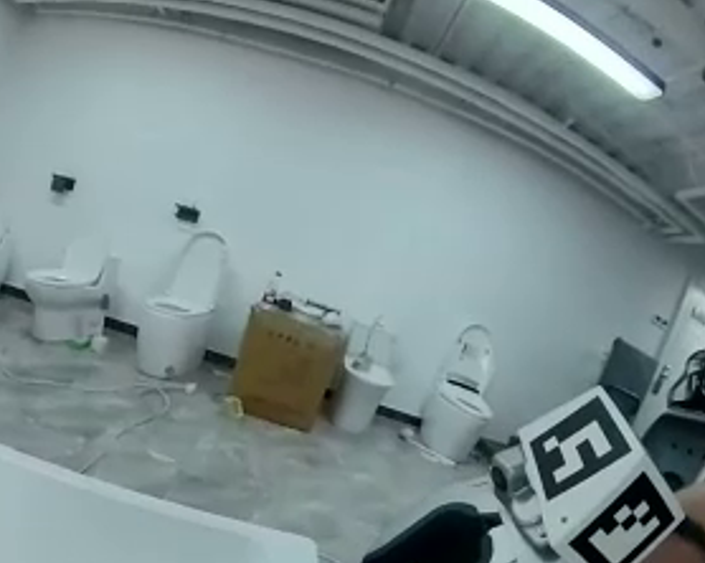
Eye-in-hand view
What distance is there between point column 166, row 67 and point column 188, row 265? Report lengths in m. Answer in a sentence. distance from point column 166, row 67 to point column 188, row 265 is roughly 1.70 meters
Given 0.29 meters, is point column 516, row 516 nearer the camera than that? yes
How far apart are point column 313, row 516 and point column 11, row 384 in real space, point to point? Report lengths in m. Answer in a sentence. Point column 313, row 516 and point column 11, row 384 are 1.68 meters apart.
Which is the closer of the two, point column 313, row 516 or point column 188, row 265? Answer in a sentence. Checking point column 313, row 516 against point column 188, row 265, the one with less depth is point column 313, row 516.
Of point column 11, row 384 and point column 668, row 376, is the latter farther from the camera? yes
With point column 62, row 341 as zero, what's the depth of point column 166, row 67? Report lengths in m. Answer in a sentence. The difference in camera distance, point column 166, row 67 minus point column 62, row 341, is 0.67 meters.
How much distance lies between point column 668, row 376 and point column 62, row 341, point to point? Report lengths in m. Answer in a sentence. A straight line from point column 668, row 376 to point column 62, row 341 would be 5.59 meters long.
